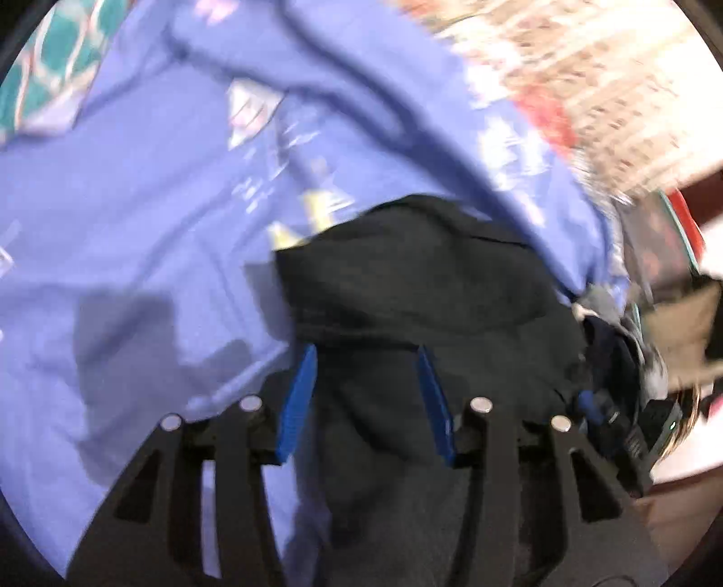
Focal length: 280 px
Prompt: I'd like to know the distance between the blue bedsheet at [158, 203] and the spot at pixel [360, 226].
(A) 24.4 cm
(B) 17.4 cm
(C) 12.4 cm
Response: (B)

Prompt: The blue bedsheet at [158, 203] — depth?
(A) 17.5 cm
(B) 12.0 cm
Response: (A)

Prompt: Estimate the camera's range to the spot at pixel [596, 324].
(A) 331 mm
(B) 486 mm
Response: (B)

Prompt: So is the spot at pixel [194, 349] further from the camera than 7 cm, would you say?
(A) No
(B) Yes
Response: (B)

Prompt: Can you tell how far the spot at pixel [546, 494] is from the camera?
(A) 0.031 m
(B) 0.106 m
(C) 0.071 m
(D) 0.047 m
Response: (D)

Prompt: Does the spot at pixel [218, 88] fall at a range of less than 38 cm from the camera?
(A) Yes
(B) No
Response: (A)

